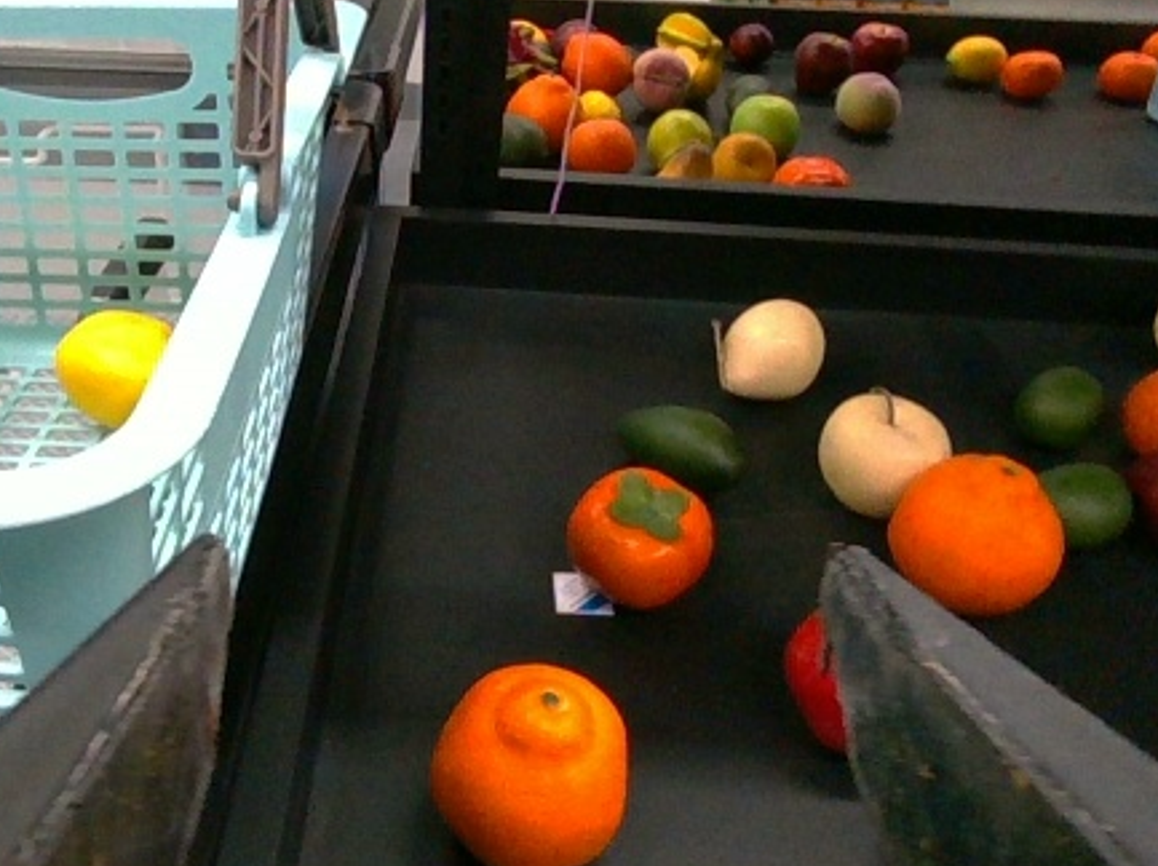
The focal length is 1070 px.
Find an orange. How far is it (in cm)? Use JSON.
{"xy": [528, 763], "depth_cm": 45.6}
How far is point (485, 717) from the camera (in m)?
0.474
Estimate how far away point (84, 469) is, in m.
0.197
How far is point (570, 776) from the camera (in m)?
0.455
